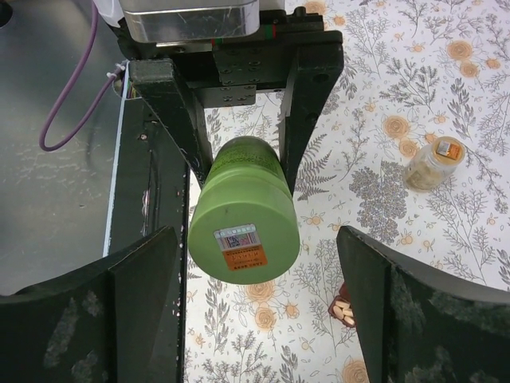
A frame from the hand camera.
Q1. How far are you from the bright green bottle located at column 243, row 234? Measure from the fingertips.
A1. ~1.8 centimeters

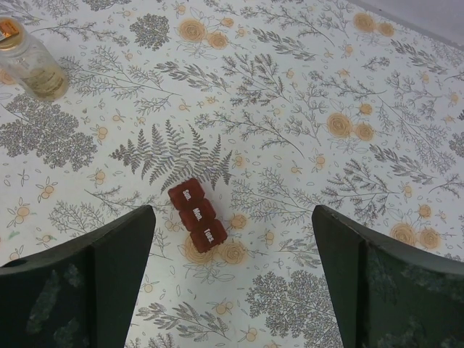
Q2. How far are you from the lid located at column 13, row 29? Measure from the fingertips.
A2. ~31.0 centimeters

